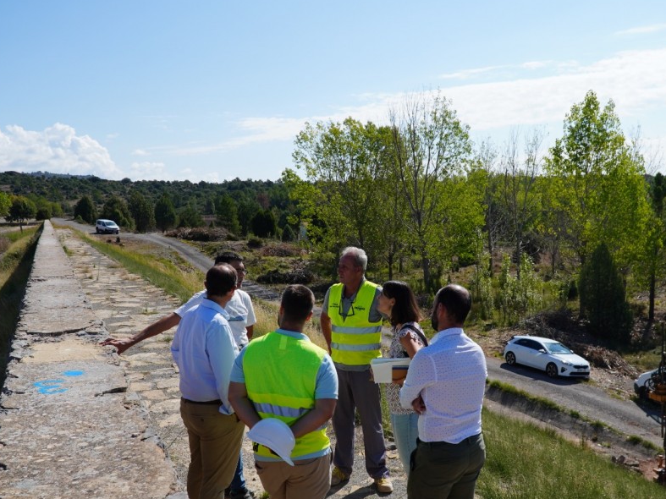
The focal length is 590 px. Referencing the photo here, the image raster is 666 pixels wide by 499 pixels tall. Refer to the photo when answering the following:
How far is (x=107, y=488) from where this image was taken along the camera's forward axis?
2811mm

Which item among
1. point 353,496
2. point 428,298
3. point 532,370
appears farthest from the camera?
point 428,298

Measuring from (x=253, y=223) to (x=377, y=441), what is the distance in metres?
49.6

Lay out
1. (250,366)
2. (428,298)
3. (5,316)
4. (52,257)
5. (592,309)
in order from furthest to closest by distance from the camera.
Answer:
(428,298) > (592,309) > (52,257) > (5,316) > (250,366)

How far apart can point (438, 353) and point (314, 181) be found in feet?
105

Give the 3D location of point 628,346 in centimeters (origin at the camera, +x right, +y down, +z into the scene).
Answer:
(1217, 399, 2371)

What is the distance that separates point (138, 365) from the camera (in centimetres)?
705

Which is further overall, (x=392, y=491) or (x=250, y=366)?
(x=392, y=491)

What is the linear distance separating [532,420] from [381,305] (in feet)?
41.4

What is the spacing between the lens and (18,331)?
20.1ft

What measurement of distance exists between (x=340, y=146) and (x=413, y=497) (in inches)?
1209

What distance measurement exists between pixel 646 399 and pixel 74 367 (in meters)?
17.0

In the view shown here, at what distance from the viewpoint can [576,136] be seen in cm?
2717

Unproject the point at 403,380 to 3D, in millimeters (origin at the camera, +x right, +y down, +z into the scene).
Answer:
(422, 784, 3490)

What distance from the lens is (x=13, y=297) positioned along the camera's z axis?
13.2 metres

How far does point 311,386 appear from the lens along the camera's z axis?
2882 mm

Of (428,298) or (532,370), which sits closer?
(532,370)

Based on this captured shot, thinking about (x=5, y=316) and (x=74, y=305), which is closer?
(x=74, y=305)

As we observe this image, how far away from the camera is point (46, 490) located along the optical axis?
280cm

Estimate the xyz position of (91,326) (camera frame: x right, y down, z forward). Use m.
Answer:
(-2.53, 0.82, 6.26)

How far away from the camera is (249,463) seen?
5026 millimetres

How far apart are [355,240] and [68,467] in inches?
1177

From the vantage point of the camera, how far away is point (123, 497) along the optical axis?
2727 mm
